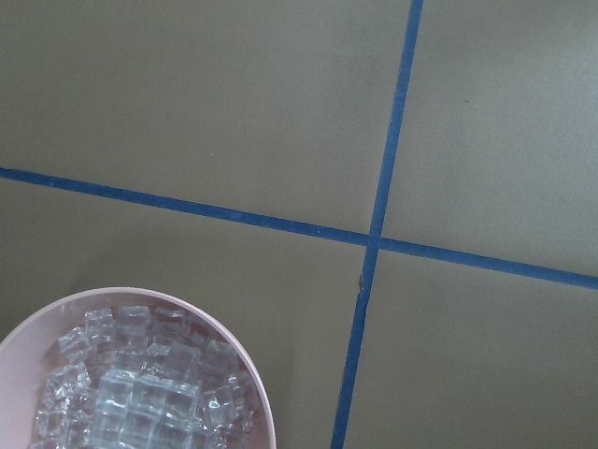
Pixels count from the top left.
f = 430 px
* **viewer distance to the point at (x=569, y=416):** 35 cm
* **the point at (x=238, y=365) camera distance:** 32 cm
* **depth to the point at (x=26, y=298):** 38 cm
